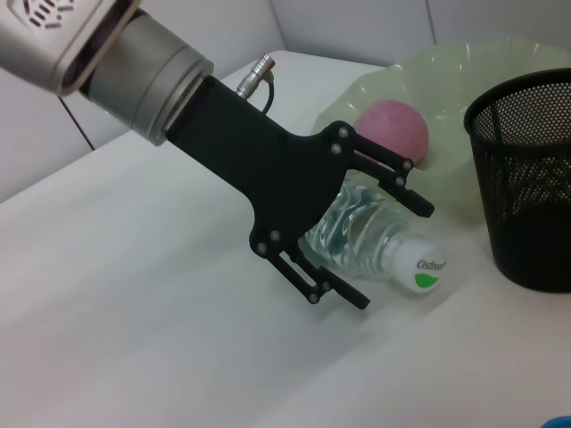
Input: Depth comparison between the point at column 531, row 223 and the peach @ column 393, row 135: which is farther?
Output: the peach @ column 393, row 135
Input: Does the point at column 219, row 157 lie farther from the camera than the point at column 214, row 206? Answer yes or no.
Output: no
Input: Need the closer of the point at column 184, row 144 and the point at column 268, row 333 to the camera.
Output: the point at column 184, row 144
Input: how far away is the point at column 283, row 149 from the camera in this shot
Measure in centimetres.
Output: 28.2cm
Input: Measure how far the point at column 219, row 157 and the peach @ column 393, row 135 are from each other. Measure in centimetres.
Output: 18.6cm
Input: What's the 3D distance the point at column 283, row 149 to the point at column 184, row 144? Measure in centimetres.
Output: 5.2cm
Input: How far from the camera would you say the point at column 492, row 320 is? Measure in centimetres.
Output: 31.5cm
